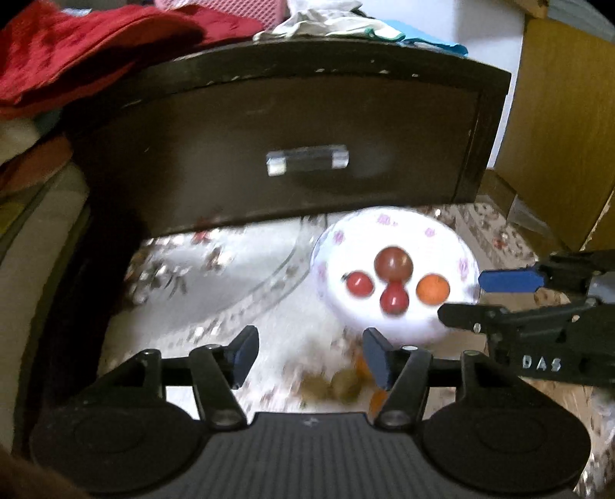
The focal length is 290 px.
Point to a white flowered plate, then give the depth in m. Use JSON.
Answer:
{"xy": [404, 234], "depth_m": 0.340}

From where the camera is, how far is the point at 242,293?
307 mm

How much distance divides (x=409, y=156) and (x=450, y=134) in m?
0.067

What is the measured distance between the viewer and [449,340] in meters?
0.257

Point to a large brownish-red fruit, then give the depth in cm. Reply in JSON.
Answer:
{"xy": [392, 263], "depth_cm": 27.5}

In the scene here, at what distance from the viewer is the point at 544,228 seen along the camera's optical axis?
641 millimetres

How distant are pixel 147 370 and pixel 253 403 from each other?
173 mm

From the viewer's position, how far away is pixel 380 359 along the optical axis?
0.109 meters

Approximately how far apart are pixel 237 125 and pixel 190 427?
29.3cm

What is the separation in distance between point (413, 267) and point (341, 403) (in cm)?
15.1

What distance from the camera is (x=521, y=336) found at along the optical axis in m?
0.111

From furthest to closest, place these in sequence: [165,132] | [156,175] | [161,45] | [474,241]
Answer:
[474,241], [156,175], [165,132], [161,45]

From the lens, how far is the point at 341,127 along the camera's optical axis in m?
0.294

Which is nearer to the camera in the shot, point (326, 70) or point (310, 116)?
point (326, 70)

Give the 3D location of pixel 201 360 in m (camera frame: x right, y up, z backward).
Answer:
(-0.038, -0.033, -0.091)

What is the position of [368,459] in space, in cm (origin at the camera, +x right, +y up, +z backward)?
(1.1, -3.8, -4.6)

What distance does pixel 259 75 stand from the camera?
9.22 inches

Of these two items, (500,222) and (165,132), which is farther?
(500,222)

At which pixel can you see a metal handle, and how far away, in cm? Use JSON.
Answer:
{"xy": [307, 159], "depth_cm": 30.0}

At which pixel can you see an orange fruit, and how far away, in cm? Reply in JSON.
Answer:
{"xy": [432, 288], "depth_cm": 26.4}

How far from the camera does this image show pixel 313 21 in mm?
263

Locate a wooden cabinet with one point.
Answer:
[557,126]
